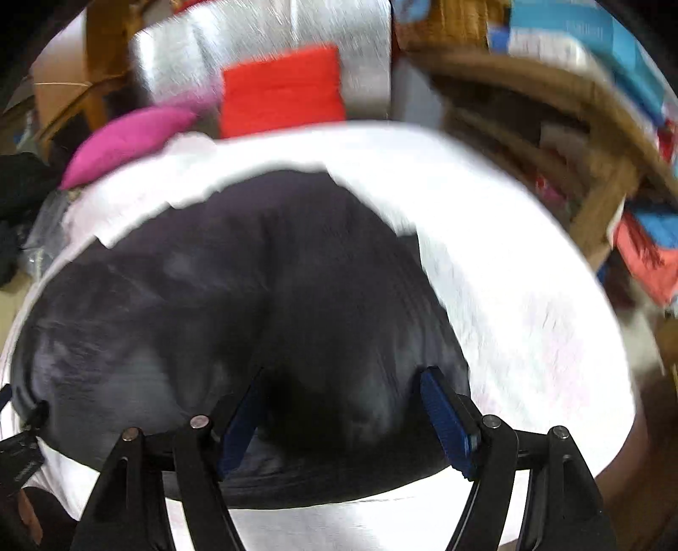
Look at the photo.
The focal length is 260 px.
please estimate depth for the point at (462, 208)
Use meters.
0.299 meters
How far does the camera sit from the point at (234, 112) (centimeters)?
60.4 centimeters
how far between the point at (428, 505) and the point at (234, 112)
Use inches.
37.1 inches
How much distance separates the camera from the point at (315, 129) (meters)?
0.559 meters
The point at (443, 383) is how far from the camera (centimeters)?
9.8 centimeters
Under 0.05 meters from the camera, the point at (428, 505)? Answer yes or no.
No
